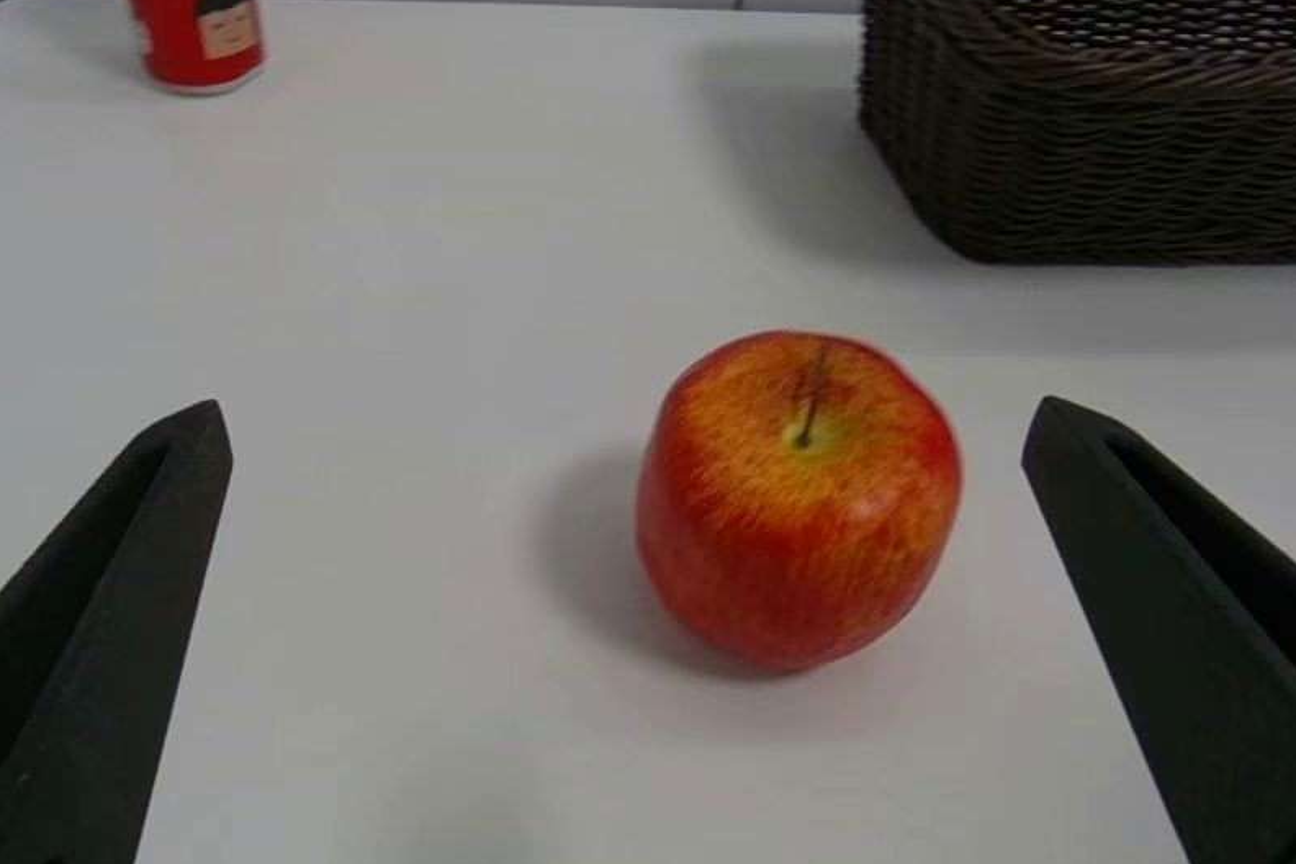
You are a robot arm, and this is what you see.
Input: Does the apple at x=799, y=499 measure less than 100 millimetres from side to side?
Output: yep
